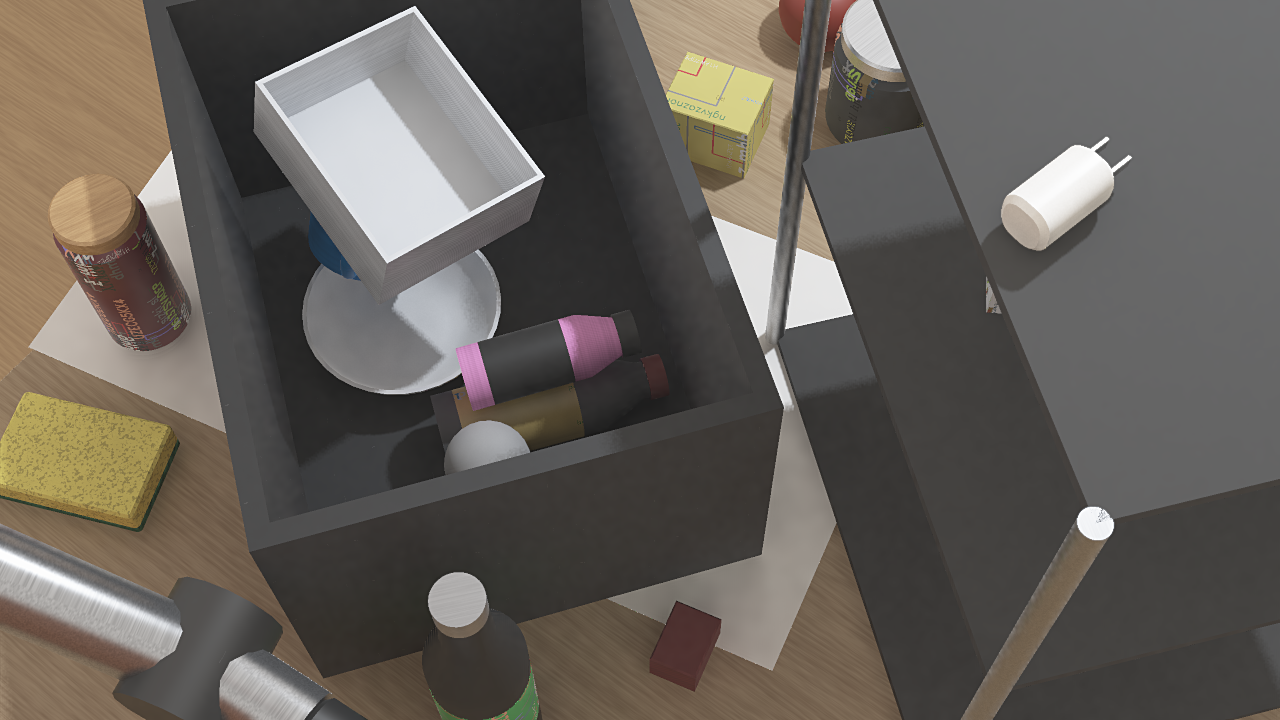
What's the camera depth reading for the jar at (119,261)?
42.2 in
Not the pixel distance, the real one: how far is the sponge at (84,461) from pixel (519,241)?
13.6 in
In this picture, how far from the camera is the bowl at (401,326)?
46.4 in
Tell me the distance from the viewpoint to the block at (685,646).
40.9 in
